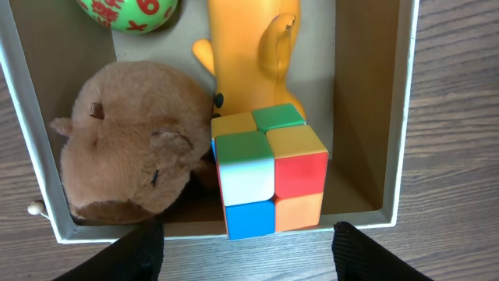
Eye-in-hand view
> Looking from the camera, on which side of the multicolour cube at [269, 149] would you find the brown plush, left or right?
left
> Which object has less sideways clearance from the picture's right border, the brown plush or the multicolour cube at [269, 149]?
the multicolour cube
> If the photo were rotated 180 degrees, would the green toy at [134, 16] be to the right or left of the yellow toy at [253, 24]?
right
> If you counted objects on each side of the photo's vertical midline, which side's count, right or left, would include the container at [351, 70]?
right
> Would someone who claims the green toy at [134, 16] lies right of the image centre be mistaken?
yes
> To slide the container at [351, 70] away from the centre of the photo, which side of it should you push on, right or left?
left
